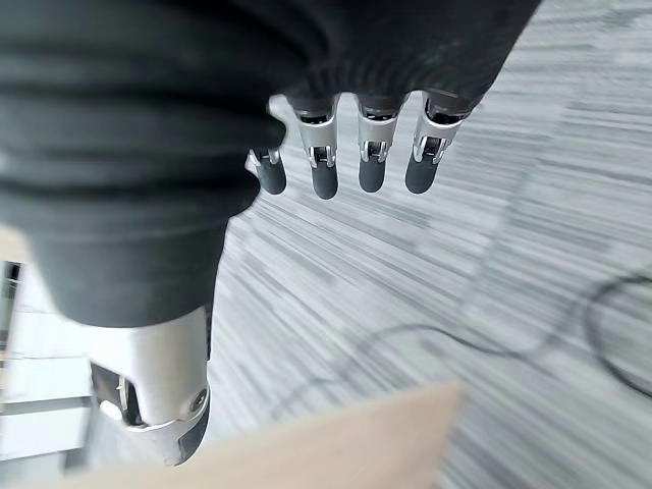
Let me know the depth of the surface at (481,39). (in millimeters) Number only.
63
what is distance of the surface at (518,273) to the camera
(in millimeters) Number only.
623
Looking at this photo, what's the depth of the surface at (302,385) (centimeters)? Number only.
94.9
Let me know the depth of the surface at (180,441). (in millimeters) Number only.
65
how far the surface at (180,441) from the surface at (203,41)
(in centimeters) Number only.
6.9
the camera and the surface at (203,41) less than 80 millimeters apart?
yes
